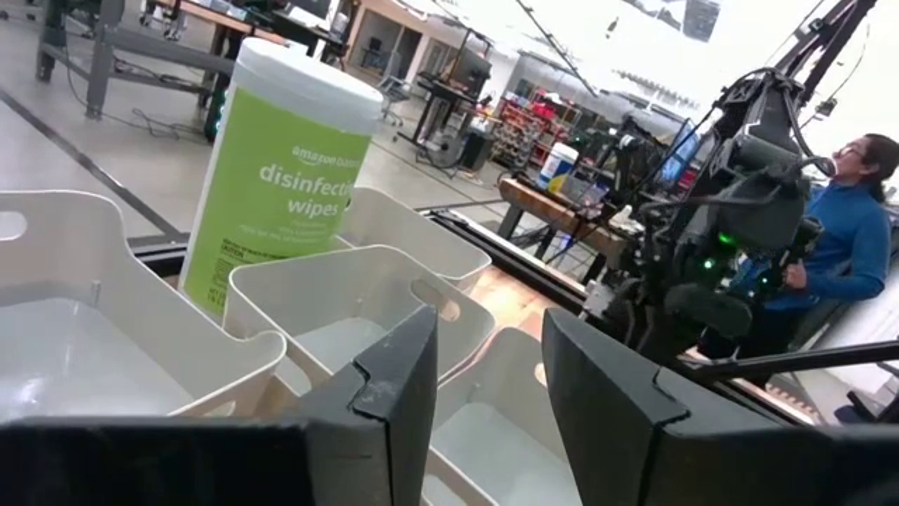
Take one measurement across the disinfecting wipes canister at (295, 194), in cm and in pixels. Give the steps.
Physical size ≈ 9.8 cm
Endpoints: (208, 169), (343, 208)
Size in the image = √((343 - 208)² + (208 - 169)²) = 141 px
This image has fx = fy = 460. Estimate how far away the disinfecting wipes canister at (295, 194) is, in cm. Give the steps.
Depth = focal length × physical size / size in the image = 460 × 9.8 / 141 = 32.0 cm
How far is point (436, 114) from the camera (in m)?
5.027
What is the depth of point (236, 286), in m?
0.298
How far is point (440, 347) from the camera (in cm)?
42.9
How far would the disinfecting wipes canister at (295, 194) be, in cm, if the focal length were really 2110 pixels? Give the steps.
Depth = focal length × physical size / size in the image = 2110 × 9.8 / 141 = 146.7 cm
